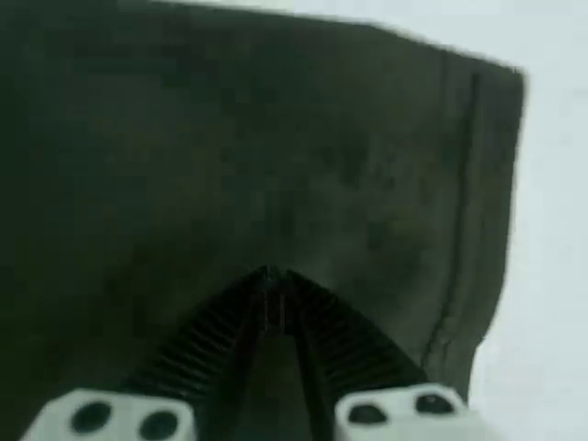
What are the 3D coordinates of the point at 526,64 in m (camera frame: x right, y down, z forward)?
(0.114, -0.080, 0.213)

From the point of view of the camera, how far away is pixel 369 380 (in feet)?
0.278

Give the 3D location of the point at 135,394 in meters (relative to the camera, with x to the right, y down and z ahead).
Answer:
(-0.033, 0.034, 0.080)

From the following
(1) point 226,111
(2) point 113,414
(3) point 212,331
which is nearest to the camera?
(2) point 113,414

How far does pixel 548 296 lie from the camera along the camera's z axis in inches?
8.94

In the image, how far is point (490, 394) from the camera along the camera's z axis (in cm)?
22.8

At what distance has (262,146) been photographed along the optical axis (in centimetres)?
16.1

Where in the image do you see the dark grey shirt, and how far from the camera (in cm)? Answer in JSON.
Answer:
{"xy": [275, 146], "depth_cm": 16.2}

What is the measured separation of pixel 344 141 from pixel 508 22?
11.6 cm

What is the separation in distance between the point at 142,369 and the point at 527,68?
0.732 ft

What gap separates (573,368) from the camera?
23.3cm

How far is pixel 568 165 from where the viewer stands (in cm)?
22.0

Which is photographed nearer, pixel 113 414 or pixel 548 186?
pixel 113 414

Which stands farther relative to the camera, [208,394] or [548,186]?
[548,186]

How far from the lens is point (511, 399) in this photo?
230mm

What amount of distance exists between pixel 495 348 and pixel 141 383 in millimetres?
201

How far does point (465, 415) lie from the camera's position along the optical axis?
0.073 meters

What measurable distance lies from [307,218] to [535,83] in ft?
0.476
